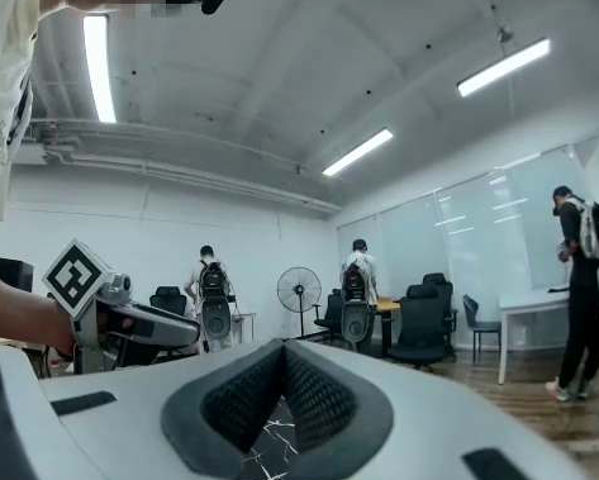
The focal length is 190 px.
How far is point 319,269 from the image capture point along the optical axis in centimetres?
391.6

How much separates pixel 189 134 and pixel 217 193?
1.274 m

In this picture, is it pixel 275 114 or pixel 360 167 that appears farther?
pixel 360 167

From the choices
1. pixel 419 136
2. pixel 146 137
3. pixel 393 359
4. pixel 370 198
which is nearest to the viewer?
pixel 393 359

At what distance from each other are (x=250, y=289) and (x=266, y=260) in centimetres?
59.9

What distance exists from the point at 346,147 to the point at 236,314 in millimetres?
3367

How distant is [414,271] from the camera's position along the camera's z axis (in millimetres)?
2767

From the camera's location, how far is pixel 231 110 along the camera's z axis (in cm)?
254.5

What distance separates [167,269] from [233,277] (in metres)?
1.022

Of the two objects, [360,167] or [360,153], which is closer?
[360,153]

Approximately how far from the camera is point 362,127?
114.85 inches

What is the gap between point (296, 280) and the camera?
124.64 inches

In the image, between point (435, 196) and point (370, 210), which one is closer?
point (435, 196)

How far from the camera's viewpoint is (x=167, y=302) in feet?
7.098

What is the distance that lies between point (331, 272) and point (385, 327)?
173.0 cm

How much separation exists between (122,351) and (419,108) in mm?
3732

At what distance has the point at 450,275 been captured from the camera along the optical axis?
233.3 cm

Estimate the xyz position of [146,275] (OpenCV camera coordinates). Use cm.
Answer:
(-213.5, 48.0, 218.4)

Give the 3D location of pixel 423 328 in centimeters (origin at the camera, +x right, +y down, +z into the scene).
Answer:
(127.8, 88.2, 167.5)

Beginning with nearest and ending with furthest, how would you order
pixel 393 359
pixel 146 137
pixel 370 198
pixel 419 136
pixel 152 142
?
pixel 393 359, pixel 146 137, pixel 152 142, pixel 419 136, pixel 370 198

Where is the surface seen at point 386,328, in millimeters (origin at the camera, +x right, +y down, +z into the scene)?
(1277, 1260, 2502)

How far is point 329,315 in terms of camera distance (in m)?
3.367

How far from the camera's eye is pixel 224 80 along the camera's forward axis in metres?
2.033
